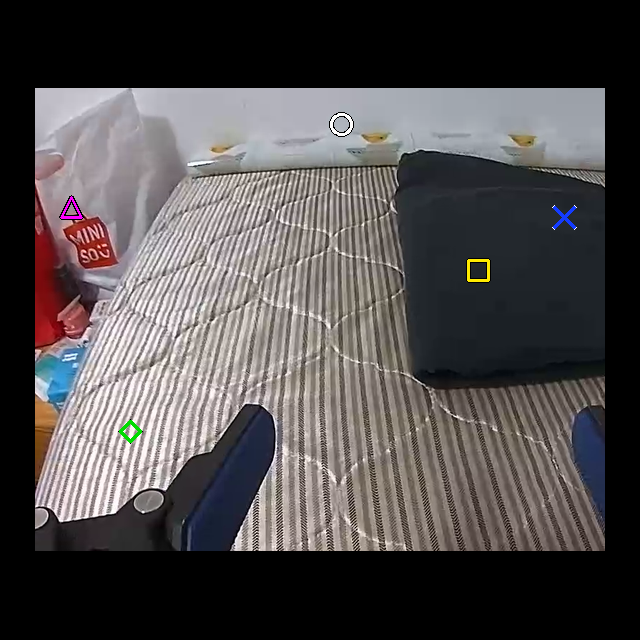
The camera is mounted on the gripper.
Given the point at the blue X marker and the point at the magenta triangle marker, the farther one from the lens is the point at the magenta triangle marker.
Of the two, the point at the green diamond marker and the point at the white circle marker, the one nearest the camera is the point at the green diamond marker.
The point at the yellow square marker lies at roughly 33.3 centimeters from the camera.
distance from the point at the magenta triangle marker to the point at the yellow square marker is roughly 62.5 centimeters
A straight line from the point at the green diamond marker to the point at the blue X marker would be 42.4 centimeters long.
